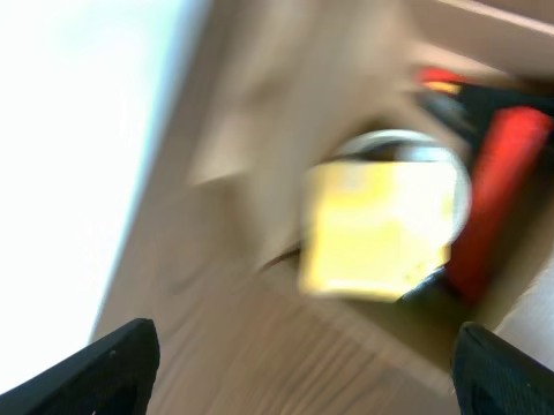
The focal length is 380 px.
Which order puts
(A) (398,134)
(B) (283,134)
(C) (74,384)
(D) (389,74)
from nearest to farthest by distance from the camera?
(C) (74,384) → (A) (398,134) → (D) (389,74) → (B) (283,134)

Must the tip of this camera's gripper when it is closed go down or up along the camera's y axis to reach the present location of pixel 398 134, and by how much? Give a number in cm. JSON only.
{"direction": "up", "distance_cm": 7.8}

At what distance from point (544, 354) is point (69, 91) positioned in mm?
448

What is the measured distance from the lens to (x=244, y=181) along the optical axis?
381 mm

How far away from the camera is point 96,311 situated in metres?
0.53

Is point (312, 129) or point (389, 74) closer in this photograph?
point (389, 74)

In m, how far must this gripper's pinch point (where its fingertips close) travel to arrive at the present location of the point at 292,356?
0.30

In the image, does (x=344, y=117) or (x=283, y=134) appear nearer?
(x=344, y=117)

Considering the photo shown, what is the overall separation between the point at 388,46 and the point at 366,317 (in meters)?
0.21

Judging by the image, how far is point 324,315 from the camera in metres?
0.35

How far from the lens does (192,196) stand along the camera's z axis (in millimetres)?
418

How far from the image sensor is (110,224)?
472 mm

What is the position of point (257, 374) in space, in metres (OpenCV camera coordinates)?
(-0.019, 0.176, 0.396)

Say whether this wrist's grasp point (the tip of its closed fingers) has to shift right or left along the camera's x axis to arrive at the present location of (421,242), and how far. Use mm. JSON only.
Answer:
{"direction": "right", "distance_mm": 73}

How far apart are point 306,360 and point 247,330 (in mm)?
71

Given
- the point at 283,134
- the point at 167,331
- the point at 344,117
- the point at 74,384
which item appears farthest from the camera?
the point at 167,331

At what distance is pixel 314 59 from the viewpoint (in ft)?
1.09

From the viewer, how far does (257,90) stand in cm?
36.3

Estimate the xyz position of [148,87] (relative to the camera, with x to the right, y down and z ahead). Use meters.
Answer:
(-0.137, -0.130, 0.411)

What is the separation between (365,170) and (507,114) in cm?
10.6

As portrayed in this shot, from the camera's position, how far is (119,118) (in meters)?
0.41

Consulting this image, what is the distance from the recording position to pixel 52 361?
0.52 metres

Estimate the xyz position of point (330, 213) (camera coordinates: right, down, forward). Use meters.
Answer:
(0.033, 0.004, 0.227)

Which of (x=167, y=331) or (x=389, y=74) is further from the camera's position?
(x=167, y=331)

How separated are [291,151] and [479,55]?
6.73 inches

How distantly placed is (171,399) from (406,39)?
1.550 ft

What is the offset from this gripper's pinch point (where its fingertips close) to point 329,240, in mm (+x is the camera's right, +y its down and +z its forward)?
(27, -14, 133)
